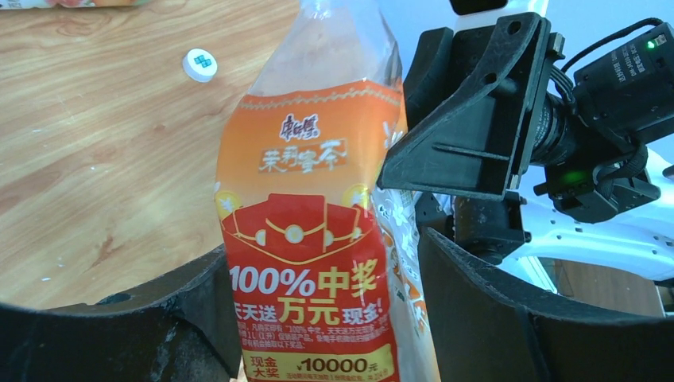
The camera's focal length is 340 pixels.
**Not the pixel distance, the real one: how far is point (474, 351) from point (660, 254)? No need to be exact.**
approx. 43 centimetres

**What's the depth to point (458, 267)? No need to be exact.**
approx. 10 centimetres

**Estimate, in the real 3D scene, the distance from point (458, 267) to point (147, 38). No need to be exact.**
approx. 34 centimetres

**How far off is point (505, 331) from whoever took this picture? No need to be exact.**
approx. 7 centimetres

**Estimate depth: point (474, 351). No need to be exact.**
approx. 9 centimetres

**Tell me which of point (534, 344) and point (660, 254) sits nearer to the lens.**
point (534, 344)

